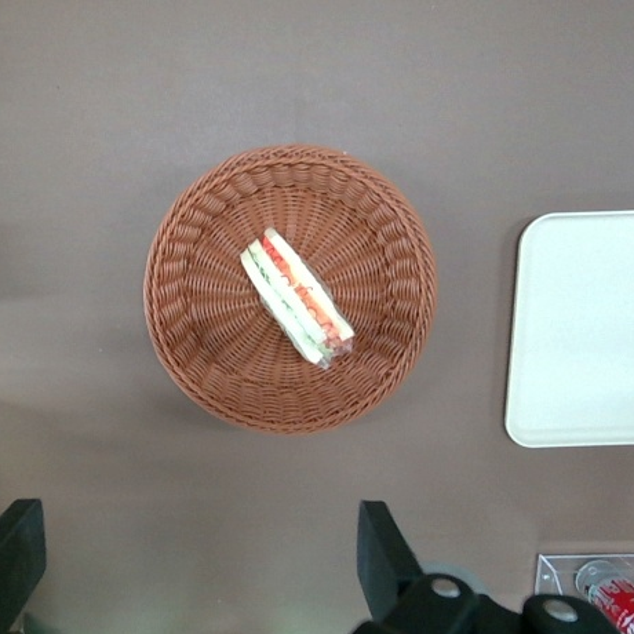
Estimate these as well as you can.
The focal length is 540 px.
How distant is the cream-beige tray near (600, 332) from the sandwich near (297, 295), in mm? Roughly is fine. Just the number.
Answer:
360
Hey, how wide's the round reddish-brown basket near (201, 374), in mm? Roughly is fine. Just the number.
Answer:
290
